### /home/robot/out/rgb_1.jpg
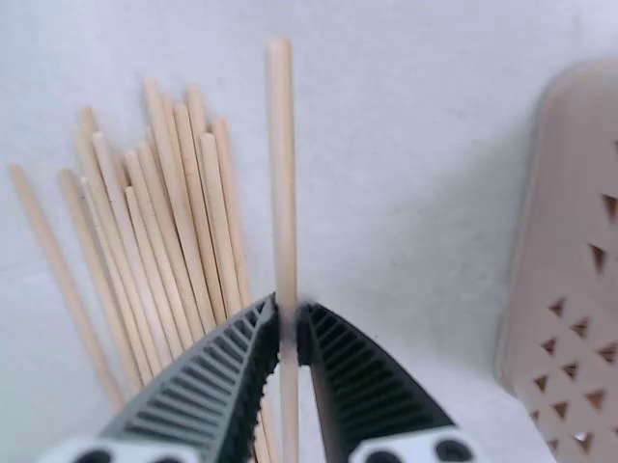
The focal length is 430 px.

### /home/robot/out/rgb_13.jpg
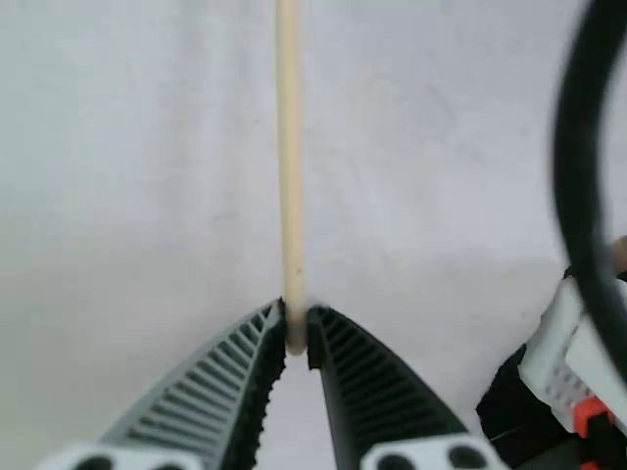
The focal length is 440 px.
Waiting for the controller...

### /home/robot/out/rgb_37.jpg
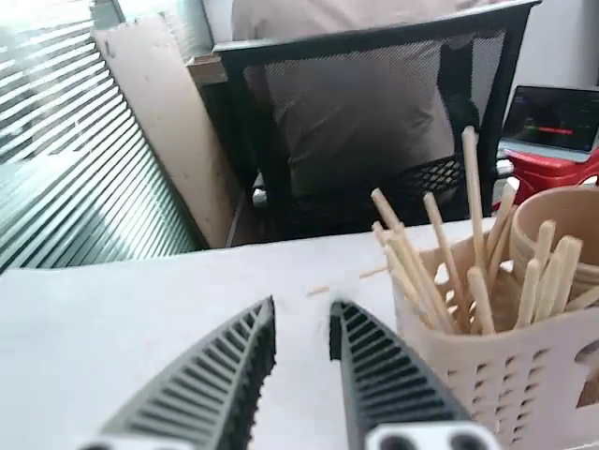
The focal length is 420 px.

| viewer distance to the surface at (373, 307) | 16.3 in |
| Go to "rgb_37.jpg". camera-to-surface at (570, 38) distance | 77.4 in |
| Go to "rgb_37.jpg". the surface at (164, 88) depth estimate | 44.4 in |
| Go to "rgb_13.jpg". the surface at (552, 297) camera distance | 8.0 in |
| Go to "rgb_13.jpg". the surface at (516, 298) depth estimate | 7.9 in |
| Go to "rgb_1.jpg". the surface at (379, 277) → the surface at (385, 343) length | 1.3 in |
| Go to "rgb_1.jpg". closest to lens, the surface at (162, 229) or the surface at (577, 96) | The surface at (577, 96) |
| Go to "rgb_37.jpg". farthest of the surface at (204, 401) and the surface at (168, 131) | The surface at (168, 131) |
